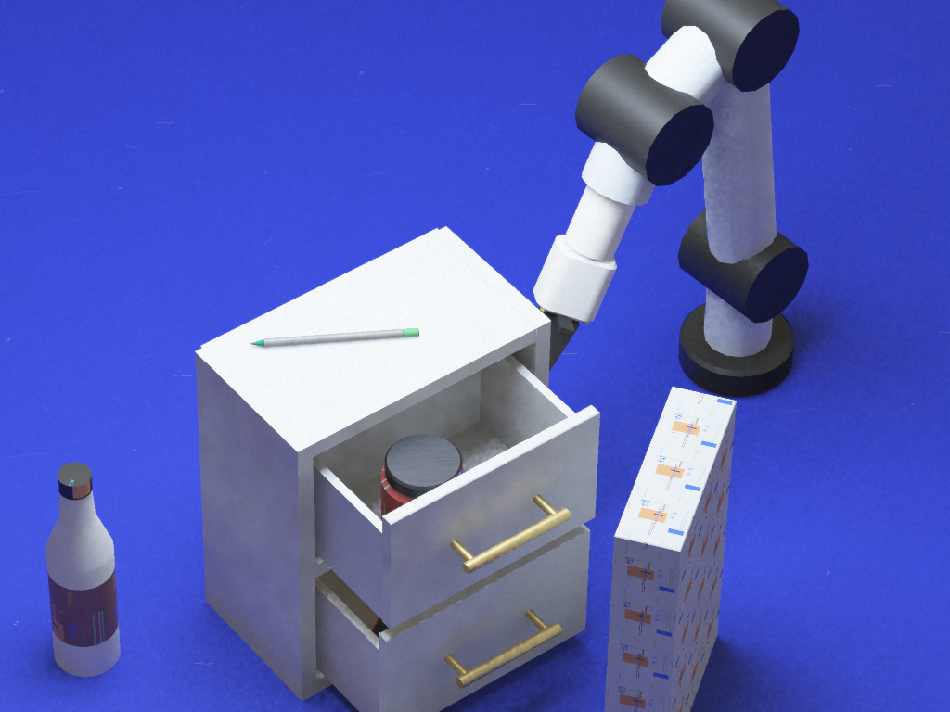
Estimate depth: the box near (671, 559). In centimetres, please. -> About 354 centimetres
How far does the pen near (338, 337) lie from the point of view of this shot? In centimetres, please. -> About 368 centimetres
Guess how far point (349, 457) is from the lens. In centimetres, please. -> About 373 centimetres
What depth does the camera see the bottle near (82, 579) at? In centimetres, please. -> About 373 centimetres
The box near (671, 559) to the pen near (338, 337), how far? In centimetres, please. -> About 37 centimetres
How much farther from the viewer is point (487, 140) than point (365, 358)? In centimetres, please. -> About 69 centimetres
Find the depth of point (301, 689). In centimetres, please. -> About 380 centimetres
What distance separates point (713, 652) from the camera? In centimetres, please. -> About 386 centimetres
